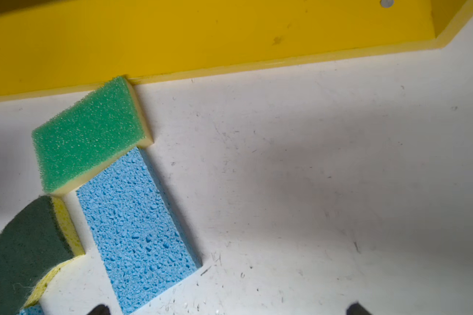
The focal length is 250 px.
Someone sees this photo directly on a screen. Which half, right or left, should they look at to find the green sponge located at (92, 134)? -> left
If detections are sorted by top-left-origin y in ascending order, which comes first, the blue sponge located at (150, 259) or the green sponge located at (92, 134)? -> the green sponge
